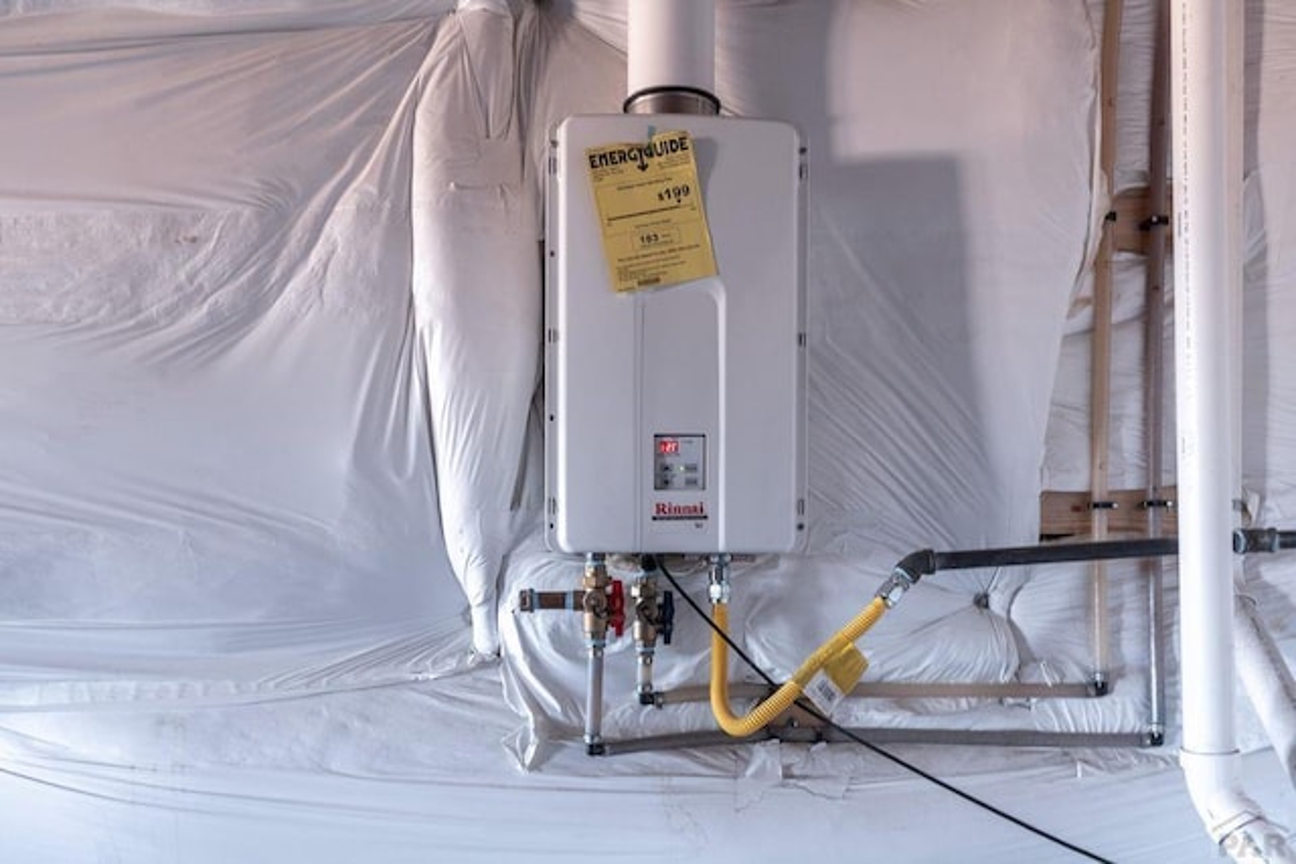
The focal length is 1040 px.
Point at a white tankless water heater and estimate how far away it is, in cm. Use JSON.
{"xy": [675, 336], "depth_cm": 142.5}
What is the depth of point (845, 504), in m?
1.596
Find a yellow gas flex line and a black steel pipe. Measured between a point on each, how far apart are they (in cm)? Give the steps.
Yellow gas flex line: at (794, 682), depth ≈ 145.1 cm
Black steel pipe: at (1056, 553), depth ≈ 149.2 cm
Gap in the image plane ≈ 42.0 cm
Depth gap = 149.2 - 145.1 = 4.1 cm
Total distance = √(gap in the image plane² + depth gap²) = √(42.0² + 4.1²) = 42.2 cm
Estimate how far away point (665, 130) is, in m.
1.409
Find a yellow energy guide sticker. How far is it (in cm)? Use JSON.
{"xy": [651, 211], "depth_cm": 140.6}
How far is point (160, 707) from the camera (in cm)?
158.4
